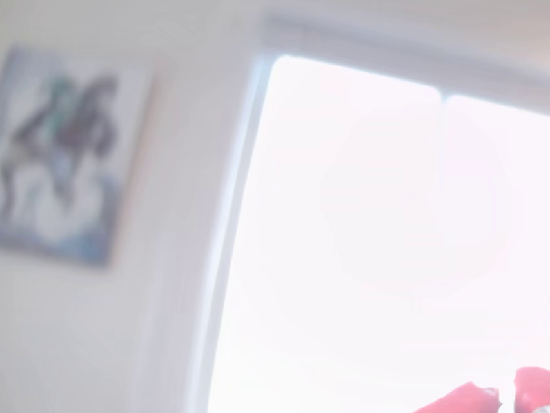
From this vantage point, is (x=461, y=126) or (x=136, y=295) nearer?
(x=136, y=295)

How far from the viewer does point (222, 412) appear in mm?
1119

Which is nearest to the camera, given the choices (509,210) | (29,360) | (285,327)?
(29,360)

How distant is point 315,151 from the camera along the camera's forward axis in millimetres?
1269

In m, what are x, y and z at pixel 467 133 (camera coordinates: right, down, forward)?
(0.324, -0.125, 1.320)

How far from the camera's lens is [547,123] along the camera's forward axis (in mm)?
1351

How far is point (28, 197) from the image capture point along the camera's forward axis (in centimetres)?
114.4

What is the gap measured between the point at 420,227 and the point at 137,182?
1.495 ft

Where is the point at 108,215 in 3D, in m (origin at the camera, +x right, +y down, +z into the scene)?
(-0.252, 0.013, 1.153)

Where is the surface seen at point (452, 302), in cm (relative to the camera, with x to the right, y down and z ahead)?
(27.8, 15.2, 122.7)

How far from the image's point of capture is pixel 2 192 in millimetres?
1139

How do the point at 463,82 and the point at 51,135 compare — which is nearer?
the point at 51,135

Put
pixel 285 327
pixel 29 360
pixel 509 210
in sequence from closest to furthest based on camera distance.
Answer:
1. pixel 29 360
2. pixel 285 327
3. pixel 509 210

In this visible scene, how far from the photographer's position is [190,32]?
1.268 metres

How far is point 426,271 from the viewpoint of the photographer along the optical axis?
1.236 m

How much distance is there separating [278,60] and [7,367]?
0.661 meters

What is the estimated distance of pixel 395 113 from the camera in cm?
131.0

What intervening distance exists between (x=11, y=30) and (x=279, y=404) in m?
0.751

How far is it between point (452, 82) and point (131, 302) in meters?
0.650

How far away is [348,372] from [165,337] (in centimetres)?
28.1

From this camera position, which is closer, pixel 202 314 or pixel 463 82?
pixel 202 314

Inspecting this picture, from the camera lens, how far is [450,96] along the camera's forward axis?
133.0 cm

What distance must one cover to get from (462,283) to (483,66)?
385 mm
